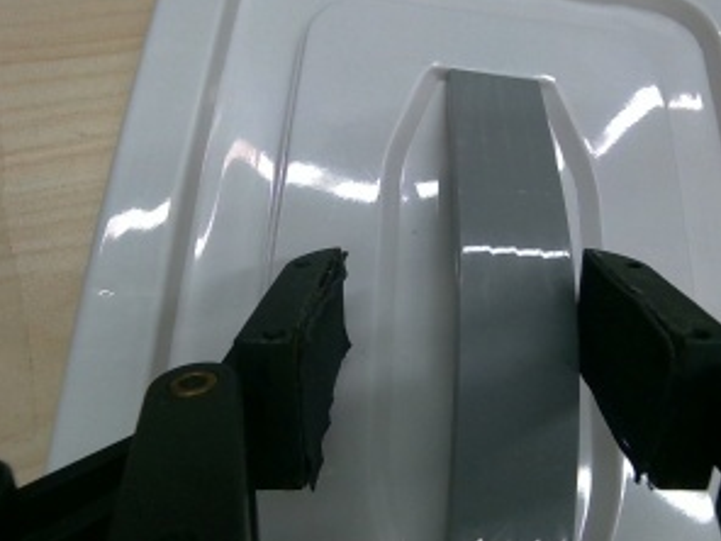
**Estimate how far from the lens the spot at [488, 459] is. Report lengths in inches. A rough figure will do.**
about 3 in

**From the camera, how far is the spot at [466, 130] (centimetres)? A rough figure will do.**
about 13 cm

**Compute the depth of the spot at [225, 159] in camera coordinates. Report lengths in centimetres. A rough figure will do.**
about 14 cm

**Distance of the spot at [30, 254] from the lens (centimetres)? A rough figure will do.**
about 13 cm

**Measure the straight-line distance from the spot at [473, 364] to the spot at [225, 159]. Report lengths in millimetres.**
about 83 mm

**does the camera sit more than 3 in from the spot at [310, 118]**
yes

